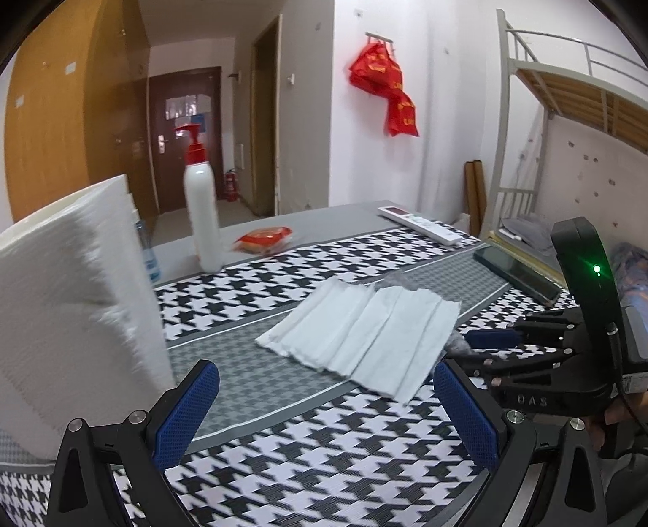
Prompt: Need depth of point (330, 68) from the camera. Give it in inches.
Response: Roughly 43.2 in.

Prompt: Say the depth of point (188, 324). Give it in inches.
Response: Maybe 9.5 in.

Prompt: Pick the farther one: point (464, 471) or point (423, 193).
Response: Point (423, 193) sits farther back.

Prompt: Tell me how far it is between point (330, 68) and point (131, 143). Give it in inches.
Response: Around 74.9 in.

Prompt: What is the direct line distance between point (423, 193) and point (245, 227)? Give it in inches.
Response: That's roughly 64.7 in.

